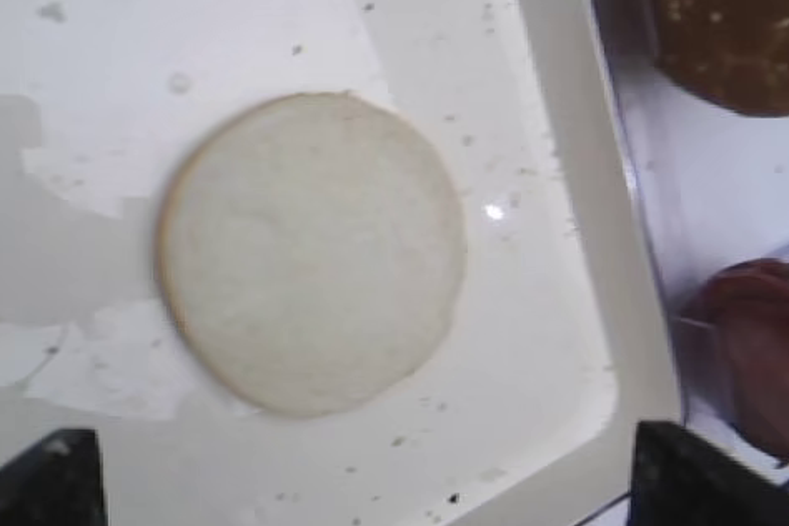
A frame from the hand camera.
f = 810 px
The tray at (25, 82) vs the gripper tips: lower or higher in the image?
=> higher
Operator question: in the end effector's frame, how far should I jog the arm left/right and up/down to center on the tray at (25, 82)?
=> left by 8.7cm, up by 4.4cm
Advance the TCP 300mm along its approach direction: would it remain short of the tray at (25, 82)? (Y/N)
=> N
